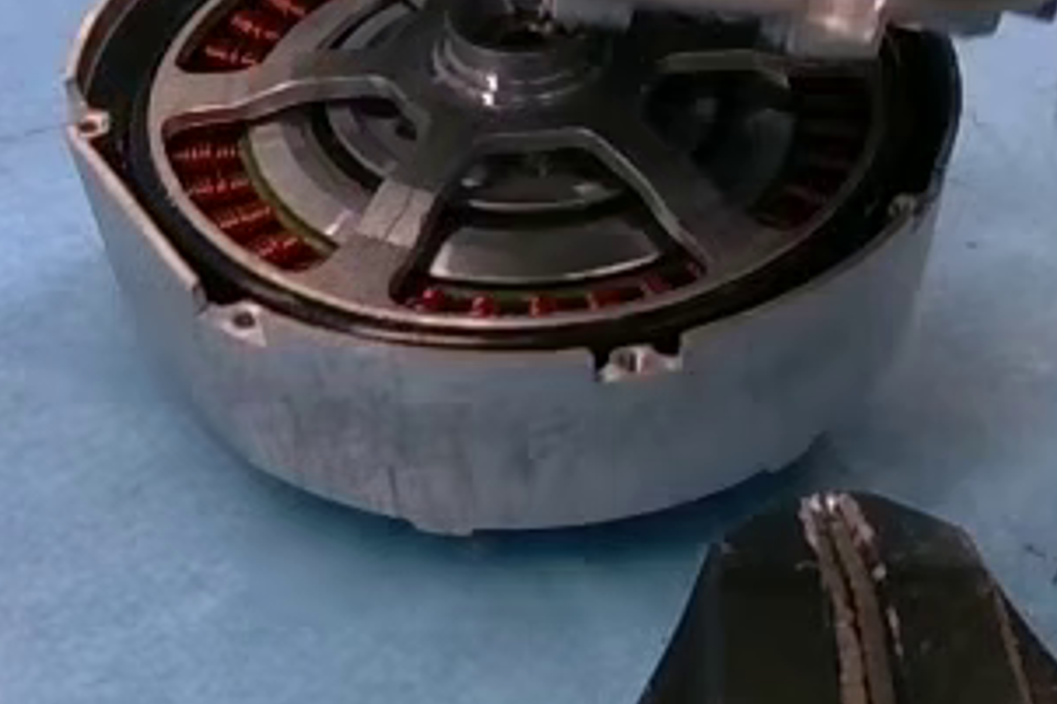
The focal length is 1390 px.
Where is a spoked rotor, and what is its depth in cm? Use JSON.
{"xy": [516, 173], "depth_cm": 13.1}
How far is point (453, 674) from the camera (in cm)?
12.5
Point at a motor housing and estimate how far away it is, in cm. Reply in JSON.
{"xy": [495, 348], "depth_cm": 12.1}
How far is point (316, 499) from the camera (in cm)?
14.1
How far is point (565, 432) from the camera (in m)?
0.124
